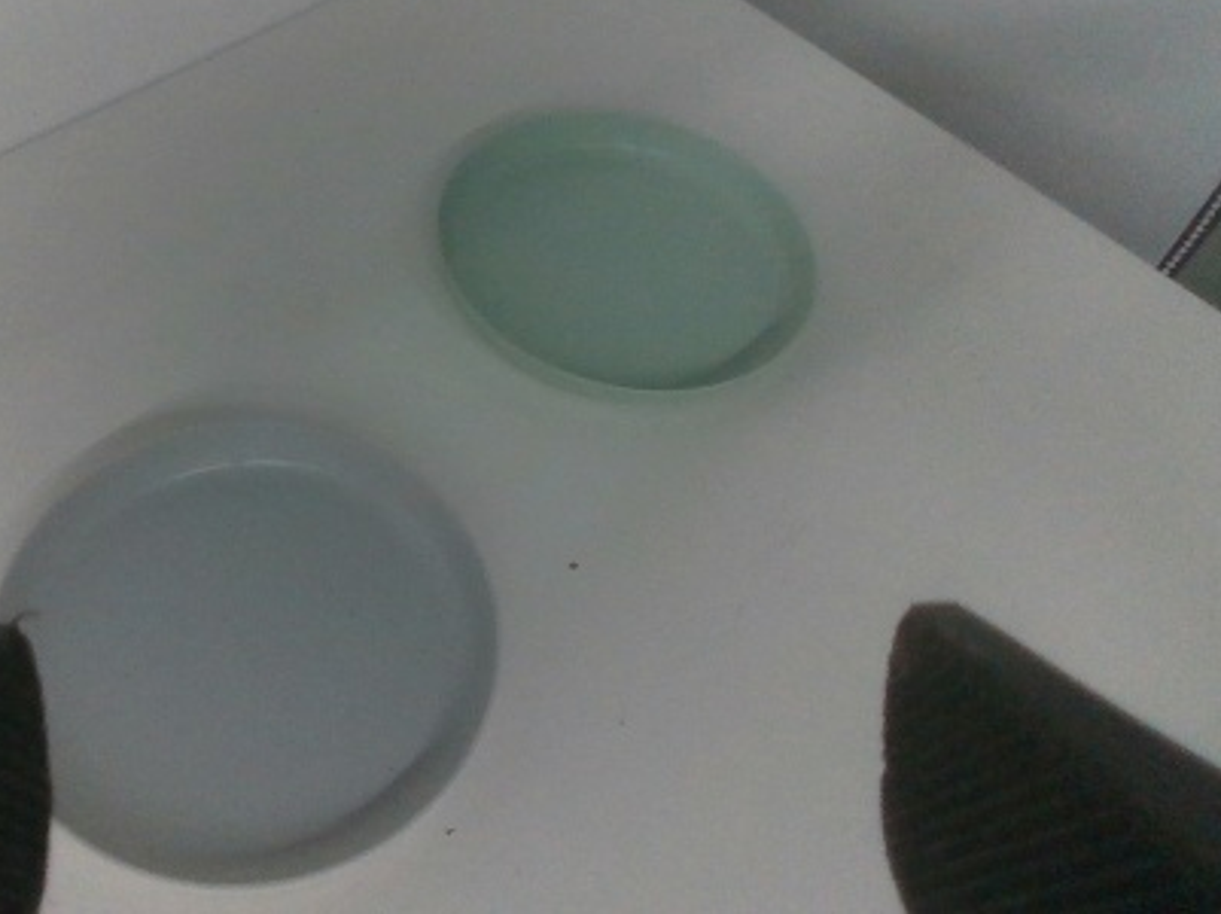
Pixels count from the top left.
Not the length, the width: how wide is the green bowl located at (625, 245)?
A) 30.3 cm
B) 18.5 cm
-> B
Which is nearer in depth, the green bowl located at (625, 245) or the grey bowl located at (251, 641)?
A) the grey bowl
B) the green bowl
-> A
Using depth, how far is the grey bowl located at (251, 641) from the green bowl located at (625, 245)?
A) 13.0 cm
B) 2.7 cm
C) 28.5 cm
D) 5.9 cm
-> C
